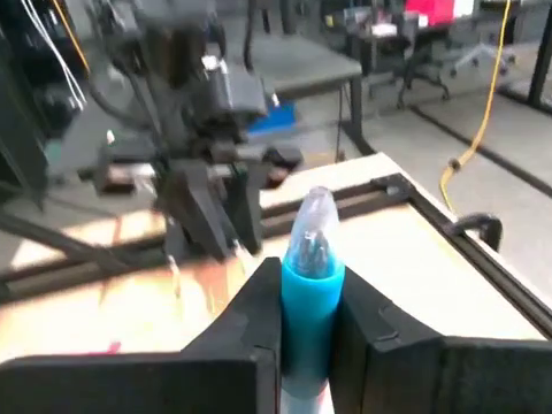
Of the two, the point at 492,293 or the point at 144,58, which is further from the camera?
the point at 492,293

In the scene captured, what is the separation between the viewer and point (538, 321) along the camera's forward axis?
428 millimetres

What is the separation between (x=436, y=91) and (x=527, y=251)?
2.03 m

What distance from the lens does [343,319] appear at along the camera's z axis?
0.241ft

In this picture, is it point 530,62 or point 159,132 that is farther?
point 530,62

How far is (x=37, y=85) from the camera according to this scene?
3.02m

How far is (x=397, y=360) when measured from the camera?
52 mm

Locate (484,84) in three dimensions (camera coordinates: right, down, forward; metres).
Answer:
(1.777, -1.046, 3.227)

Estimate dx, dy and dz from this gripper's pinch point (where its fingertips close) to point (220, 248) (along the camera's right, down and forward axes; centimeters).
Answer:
(-4.8, 1.3, 16.6)

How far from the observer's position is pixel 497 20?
217.4cm

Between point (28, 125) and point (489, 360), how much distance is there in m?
3.34

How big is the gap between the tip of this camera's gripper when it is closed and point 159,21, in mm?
238

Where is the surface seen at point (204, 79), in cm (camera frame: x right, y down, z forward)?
(-5.8, -10.2, 29.7)

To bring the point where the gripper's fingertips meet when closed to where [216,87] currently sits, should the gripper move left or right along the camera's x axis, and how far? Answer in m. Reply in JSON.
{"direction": "left", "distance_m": 0.050}

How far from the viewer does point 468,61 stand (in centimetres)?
355.7

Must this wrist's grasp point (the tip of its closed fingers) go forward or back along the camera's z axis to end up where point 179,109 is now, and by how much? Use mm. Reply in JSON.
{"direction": "forward", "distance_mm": 196}

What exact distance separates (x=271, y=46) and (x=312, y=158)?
4.876 ft

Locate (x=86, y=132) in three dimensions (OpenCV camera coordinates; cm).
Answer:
(-51.4, -20.2, 98.6)

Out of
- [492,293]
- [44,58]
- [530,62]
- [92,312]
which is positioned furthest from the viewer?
[530,62]

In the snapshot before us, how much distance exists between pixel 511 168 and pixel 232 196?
91.82 inches

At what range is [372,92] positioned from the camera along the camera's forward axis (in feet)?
11.23

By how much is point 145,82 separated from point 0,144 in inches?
102.70

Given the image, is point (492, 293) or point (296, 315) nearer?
point (296, 315)

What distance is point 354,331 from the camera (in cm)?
6.6

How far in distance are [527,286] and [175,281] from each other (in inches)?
18.70

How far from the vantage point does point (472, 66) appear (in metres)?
3.56

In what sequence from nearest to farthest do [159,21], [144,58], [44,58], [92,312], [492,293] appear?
[159,21], [144,58], [492,293], [92,312], [44,58]
